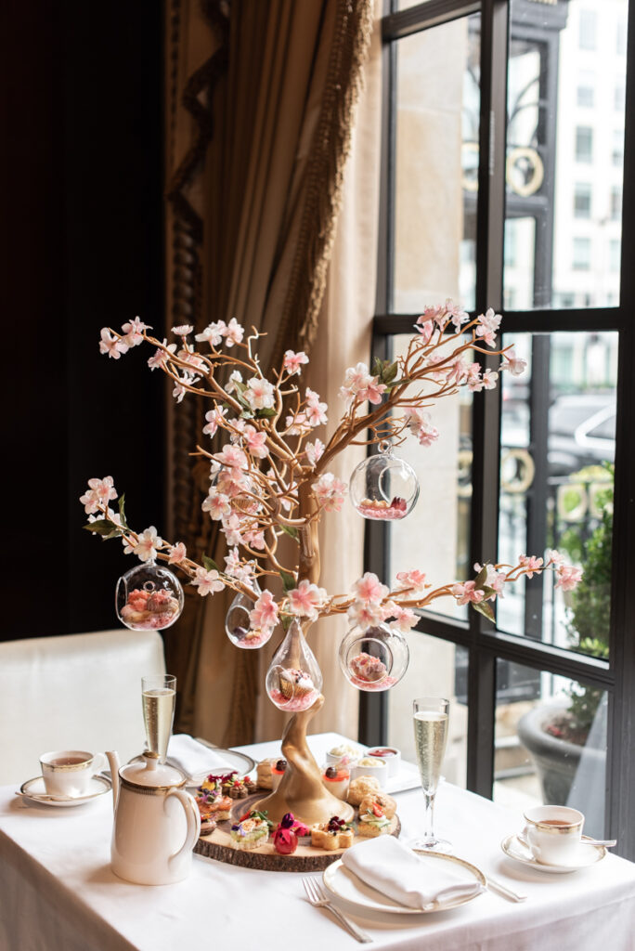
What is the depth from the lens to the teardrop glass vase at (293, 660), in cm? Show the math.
Edge pixels: (295, 618), (295, 712)
Physical size parallel to the image plane ≈ 13.3 cm
Size in the image = 712 - 618 = 94 px
Focal length ≈ 1090 px
Depth = focal length * physical size / size in the image = 1090 * 13.3 / 94 = 154.2 cm
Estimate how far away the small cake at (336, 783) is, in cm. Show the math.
Edge pixels: (340, 765), (340, 800)
Physical size parallel to the image plane ≈ 5.4 cm
Size in the image = 800 - 765 = 35 px
Depth = focal length * physical size / size in the image = 1090 * 5.4 / 35 = 168.2 cm
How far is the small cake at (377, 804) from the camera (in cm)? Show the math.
Edge pixels: (358, 806), (396, 806)
Physical size parallel to the image plane ≈ 5.8 cm
Size in the image = 396 - 358 = 38 px
Depth = focal length * physical size / size in the image = 1090 * 5.8 / 38 = 166.4 cm
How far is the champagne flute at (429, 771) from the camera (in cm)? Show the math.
Edge pixels: (430, 698), (430, 849)
Physical size parallel to the image plane ≈ 21.1 cm
Size in the image = 849 - 698 = 151 px
Depth = focal length * physical size / size in the image = 1090 * 21.1 / 151 = 152.3 cm
